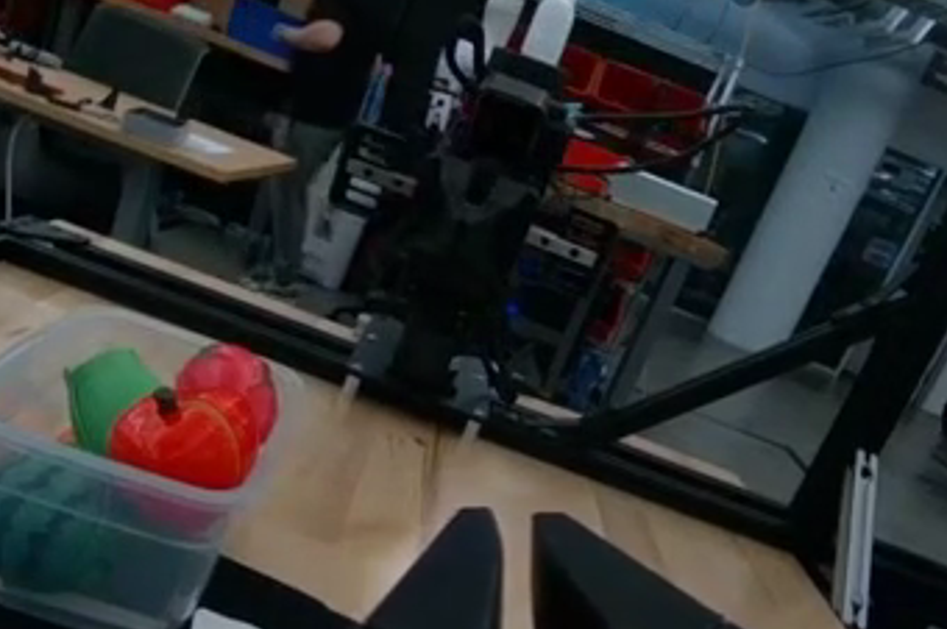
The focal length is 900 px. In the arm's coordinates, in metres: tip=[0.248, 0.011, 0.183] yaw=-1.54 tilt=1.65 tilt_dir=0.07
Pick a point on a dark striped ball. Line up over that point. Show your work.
Dark striped ball: pixel (51, 516)
Where the gripper would land: below the picture
Offset right in the picture: about -0.114 m
Offset up in the picture: about 0.211 m
Picture right, in the arm's axes = (cos(yaw), sin(yaw)) = (cos(-1.54), sin(-1.54)) = (0.031, -1.000)
Picture up, in the arm's axes = (-sin(yaw), cos(yaw)) = (1.000, 0.031)
Move = offset right * picture right + offset up * picture up = -0.114 * (0.031, -1.000) + 0.211 * (1.000, 0.031) = (0.207, 0.121) m
Goal = tip + move = (0.248, 0.011) + (0.207, 0.121) = (0.455, 0.132) m
Distance to move = sqrt(0.207^2 + 0.121^2) = 0.240 m
Already lined up (within 0.02 m)? 0.240 >= 0.02, so no
